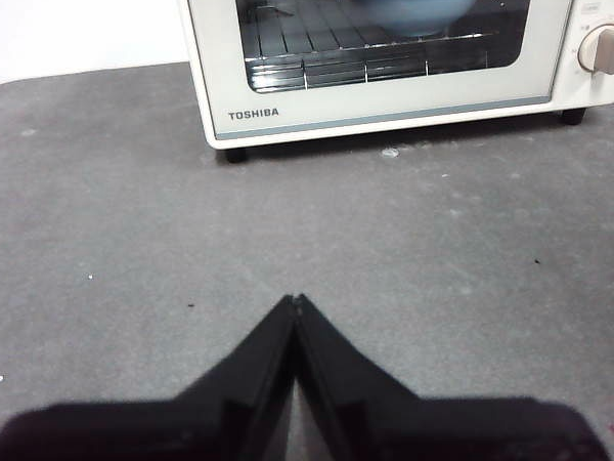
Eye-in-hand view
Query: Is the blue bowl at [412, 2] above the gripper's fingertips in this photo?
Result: Yes.
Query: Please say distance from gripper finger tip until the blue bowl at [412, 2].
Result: 12.7 inches.
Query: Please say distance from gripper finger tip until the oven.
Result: 11.6 inches.
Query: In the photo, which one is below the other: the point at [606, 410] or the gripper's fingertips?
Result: The point at [606, 410].
